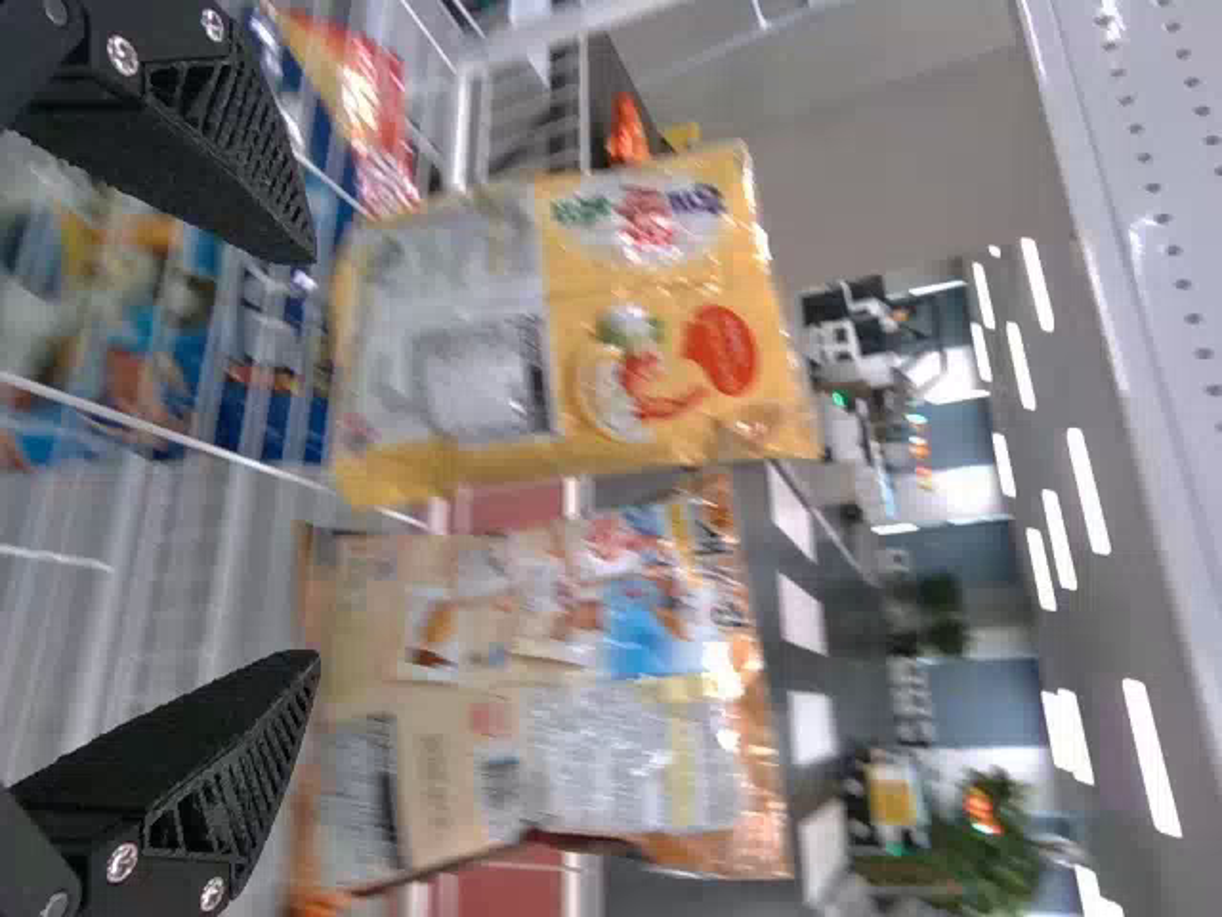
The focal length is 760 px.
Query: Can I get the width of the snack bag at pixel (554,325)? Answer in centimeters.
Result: 15.4 cm
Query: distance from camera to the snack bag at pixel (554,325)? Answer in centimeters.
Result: 35.4 cm
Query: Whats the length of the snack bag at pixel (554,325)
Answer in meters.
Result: 0.219 m
